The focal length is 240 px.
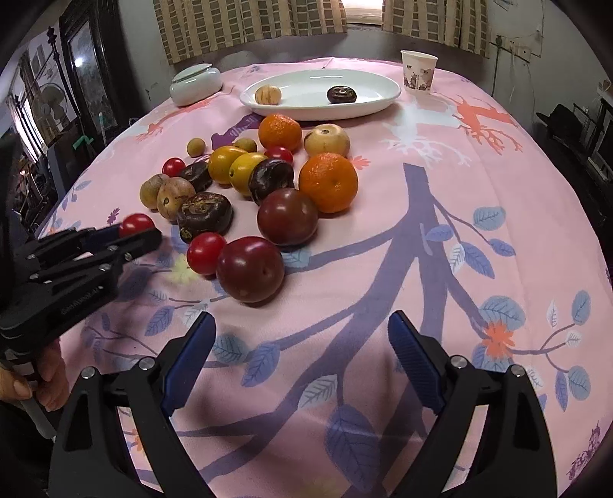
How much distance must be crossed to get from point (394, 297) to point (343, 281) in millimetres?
35

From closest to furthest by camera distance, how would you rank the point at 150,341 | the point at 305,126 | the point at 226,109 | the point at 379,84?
1. the point at 150,341
2. the point at 305,126
3. the point at 379,84
4. the point at 226,109

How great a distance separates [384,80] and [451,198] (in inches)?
11.30

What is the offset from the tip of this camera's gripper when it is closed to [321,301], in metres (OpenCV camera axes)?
(0.010, -0.005, 0.013)

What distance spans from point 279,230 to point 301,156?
0.400ft

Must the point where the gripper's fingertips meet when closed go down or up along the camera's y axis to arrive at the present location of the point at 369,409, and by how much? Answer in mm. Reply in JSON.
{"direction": "down", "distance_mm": 47}

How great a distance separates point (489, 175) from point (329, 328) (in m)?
0.232

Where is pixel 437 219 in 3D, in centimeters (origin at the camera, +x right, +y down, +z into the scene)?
(10.8, -2.5, 16.8)

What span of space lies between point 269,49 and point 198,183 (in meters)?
1.083

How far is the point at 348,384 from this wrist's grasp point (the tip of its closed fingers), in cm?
4.6

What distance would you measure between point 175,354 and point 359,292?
11.0cm

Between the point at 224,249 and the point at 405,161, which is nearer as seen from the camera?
the point at 224,249

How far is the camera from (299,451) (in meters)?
0.089

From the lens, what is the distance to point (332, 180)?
161 mm

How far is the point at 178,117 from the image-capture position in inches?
15.49

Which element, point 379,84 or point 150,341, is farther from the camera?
point 379,84

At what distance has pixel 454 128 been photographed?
0.801ft

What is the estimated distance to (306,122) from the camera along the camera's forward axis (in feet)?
0.923

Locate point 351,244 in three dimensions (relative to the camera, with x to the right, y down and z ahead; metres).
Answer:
(0.034, -0.004, 0.165)

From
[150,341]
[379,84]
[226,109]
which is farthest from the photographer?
[226,109]

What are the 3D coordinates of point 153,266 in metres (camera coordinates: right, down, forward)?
(-0.127, 0.014, 0.171)

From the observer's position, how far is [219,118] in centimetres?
33.6

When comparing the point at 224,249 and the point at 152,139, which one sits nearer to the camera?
the point at 224,249

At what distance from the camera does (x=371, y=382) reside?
0.108 metres

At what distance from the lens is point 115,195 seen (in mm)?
257

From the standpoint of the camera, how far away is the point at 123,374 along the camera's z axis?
0.055m

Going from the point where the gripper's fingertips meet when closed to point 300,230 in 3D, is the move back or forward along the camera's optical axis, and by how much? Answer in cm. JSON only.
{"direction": "forward", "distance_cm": 2.0}
